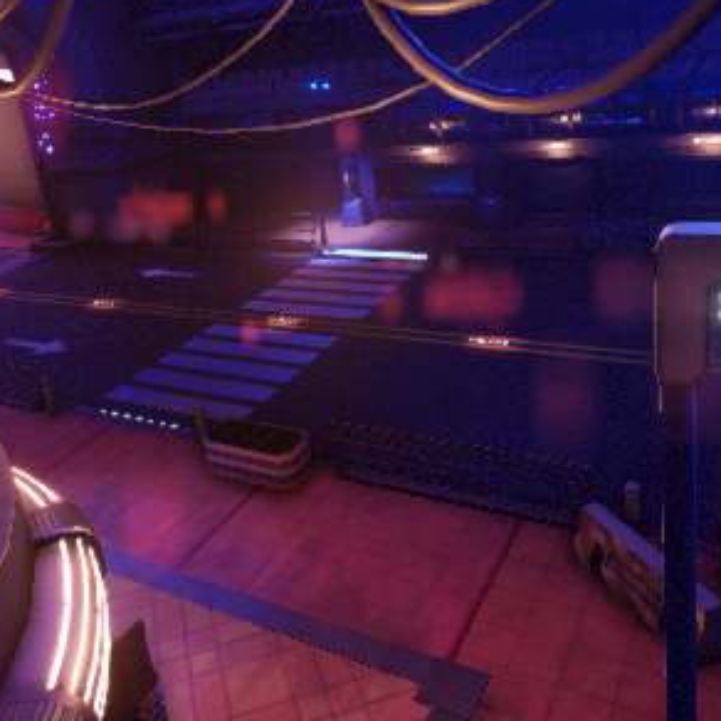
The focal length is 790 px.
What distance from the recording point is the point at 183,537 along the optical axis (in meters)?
14.9

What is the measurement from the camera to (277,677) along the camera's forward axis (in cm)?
1184

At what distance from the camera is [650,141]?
26805 mm

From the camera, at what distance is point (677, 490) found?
5.68 m

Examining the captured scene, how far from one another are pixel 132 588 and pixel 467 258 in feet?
57.5

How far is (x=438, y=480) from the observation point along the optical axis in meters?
16.1

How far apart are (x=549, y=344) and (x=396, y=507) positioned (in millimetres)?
7798

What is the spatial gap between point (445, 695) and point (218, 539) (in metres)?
5.18

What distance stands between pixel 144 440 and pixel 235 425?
2797 mm

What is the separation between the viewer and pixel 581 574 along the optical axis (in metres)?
13.1

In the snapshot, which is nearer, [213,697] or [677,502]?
[677,502]

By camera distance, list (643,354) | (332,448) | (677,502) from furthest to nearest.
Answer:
(643,354)
(332,448)
(677,502)

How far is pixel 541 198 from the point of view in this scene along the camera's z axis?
30.1m

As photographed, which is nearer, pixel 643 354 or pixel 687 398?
pixel 687 398

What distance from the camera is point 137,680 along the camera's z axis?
10.4 m

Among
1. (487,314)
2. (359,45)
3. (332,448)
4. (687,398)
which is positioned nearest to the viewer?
(687,398)

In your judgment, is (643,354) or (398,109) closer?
(643,354)

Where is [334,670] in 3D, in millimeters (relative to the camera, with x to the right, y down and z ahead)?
(-437, 4234, 11870)

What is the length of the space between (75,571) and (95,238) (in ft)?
102

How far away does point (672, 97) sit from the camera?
85.8 feet

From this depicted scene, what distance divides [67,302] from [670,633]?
26294 millimetres

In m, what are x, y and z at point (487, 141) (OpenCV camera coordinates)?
(4.71, -8.38, 29.41)

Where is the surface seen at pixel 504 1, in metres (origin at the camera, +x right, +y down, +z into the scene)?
(5.04, -12.75, 26.83)
